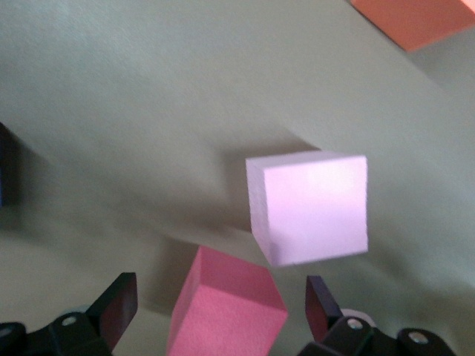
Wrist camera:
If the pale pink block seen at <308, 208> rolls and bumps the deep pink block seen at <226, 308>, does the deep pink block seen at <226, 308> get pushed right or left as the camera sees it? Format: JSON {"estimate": "left"}
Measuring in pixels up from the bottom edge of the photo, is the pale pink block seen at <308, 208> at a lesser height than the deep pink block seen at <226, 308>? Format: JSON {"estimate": "no"}
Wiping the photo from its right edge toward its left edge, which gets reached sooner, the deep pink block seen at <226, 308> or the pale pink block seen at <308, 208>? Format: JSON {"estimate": "the pale pink block"}
